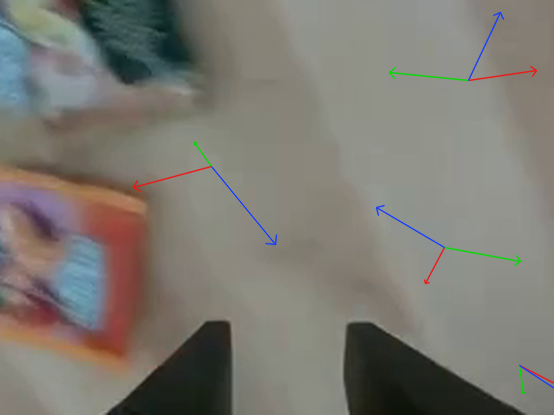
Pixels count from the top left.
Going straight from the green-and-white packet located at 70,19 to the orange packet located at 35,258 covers 3 inches.
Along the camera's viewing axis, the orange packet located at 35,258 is 8 inches out.
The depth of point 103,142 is 8 inches.
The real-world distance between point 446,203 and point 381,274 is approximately 1 inch.
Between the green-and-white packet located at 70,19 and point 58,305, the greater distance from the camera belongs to point 58,305.
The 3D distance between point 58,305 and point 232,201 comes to 3 inches.
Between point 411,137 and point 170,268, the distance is 3 inches.
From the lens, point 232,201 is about 8 inches away.
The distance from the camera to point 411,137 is 7 inches.
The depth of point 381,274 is 8 inches.
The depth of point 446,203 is 7 inches.
